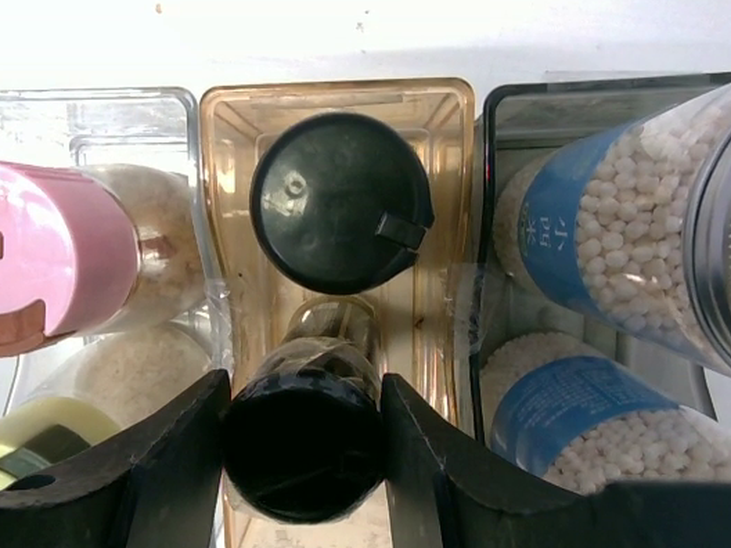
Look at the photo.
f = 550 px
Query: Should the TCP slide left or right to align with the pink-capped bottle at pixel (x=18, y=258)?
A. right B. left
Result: B.
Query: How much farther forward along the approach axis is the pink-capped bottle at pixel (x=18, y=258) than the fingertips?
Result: 7 millimeters
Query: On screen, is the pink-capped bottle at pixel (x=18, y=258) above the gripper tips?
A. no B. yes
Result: B.
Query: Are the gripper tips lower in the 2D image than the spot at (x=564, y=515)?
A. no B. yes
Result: A.
